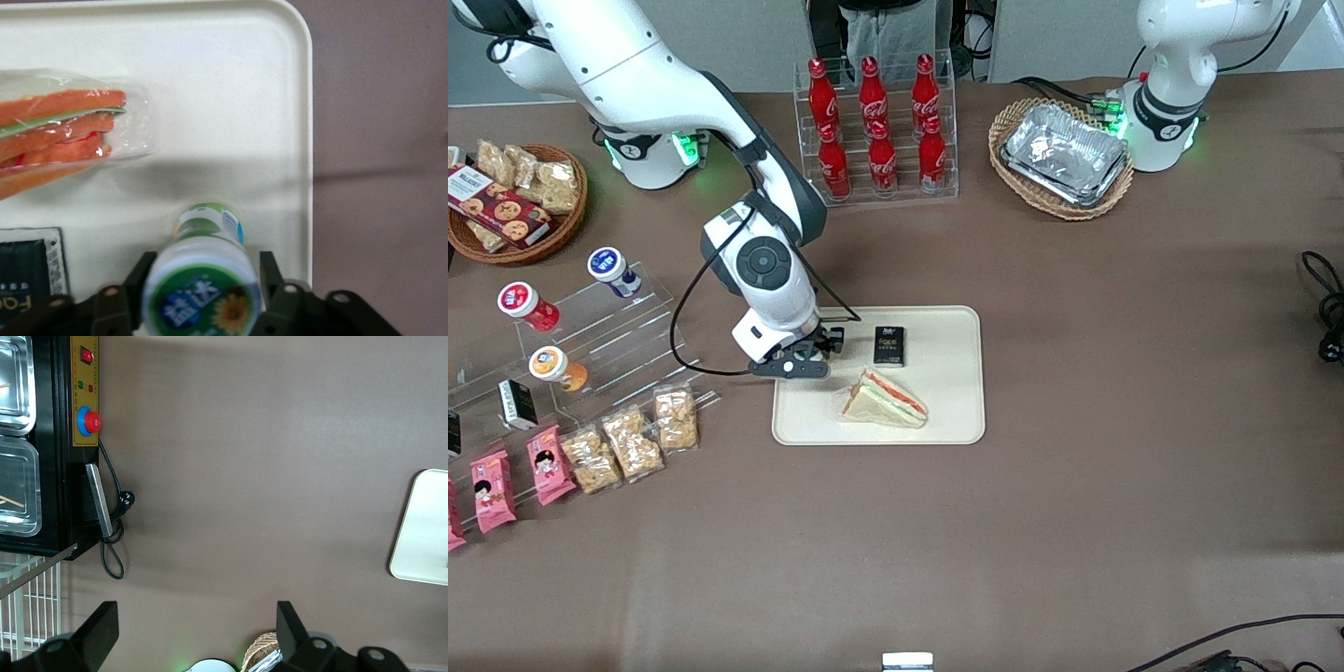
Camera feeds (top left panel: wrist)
Along the hand's own axes, what displacement gets it to the tray at (x=231, y=91)?
A: 0.012 m right, 0.102 m up and 0.045 m forward B: 0.012 m right, 0.102 m down and 0.045 m forward

A: 0.012 m right, 0.102 m up and 0.045 m forward

